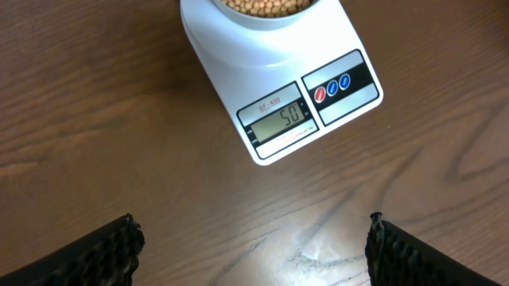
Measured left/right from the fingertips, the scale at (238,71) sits 1.7cm left.
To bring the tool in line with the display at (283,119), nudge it right.
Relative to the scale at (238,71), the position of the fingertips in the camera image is lower.
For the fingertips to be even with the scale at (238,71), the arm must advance 18.3cm.
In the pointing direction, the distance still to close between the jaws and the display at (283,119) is 17.0cm.
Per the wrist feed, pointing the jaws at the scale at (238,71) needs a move up.
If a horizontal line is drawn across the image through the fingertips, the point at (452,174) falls above it.
